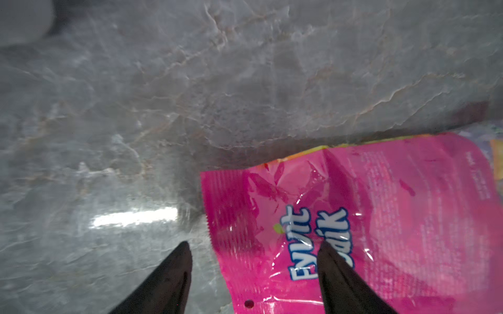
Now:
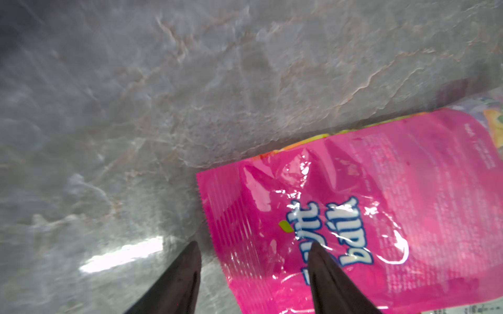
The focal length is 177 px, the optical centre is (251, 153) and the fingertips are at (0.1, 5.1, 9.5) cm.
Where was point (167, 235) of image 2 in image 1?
[184, 202]
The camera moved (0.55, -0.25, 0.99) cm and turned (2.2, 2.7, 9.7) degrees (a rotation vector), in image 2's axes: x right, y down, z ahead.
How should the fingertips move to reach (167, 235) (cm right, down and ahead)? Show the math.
Same point in image 1: (184, 202)
Lens distortion: small
Without the rotation = (184, 202) rotated by (-2.2, -2.7, -9.7) degrees = (184, 222)
Shift in x = 184 - 167 = 17 px
Pixels from centre = 184 - 251 = -67 px
Depth = (focal length * move right - pixels from centre * move ahead) / shift = (177 * 0.55 - (-67) * 0.99) / 17 = (97.35 - (-66.33)) / 17 = 163.68 / 17 = 9.6 cm
Right of the camera: about -4.6 cm
Down from the camera: about 4.2 cm
Offset = (right, down, depth) - fingertips = (-4.6, 4.2, 9.6) - (0.1, 5.1, 9.5) = (-4.7, -0.9, 0.1) cm
Would the fingertips close on that exact spot? maybe
